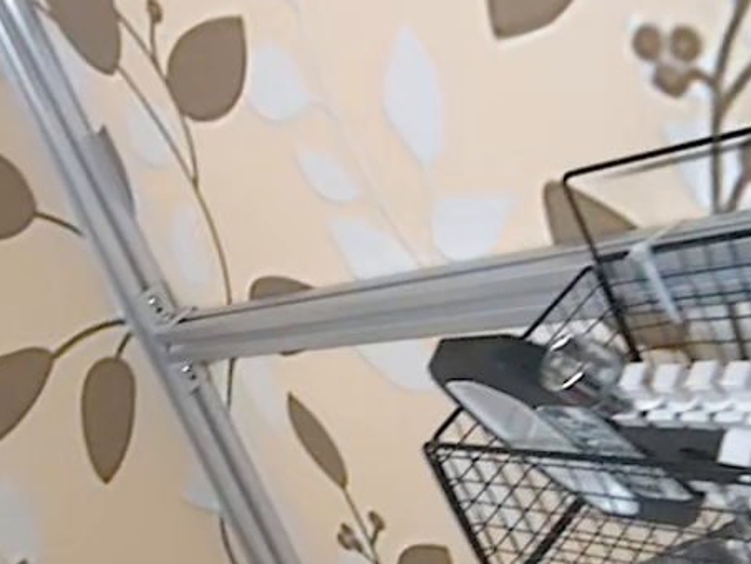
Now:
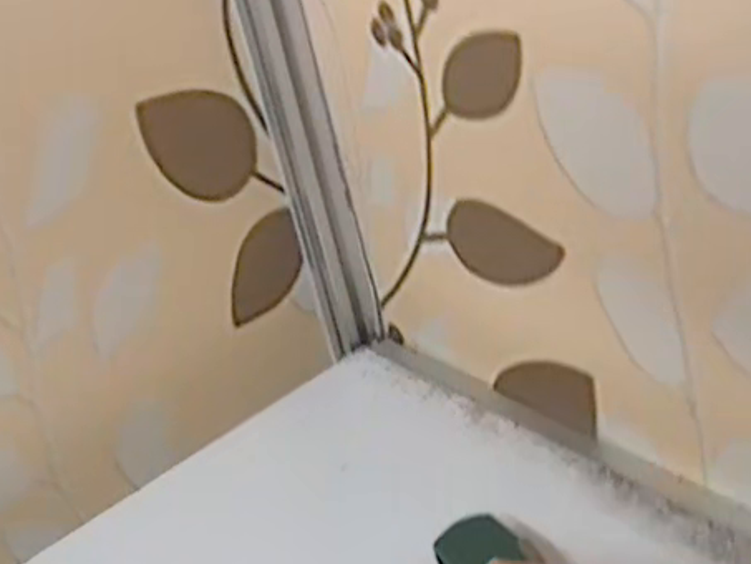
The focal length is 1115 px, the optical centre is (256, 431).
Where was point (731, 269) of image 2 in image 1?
out of view
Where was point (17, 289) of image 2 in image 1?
out of view
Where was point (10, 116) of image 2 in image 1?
out of view
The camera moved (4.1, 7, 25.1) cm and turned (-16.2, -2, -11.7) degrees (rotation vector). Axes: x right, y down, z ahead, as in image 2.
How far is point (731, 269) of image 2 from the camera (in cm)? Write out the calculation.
Same point in image 1: out of view, so can't triangulate
Depth by eye ~ 53.0 cm
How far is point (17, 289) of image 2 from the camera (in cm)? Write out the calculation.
Same point in image 1: out of view, so can't triangulate
Depth by eye ~ 77.0 cm
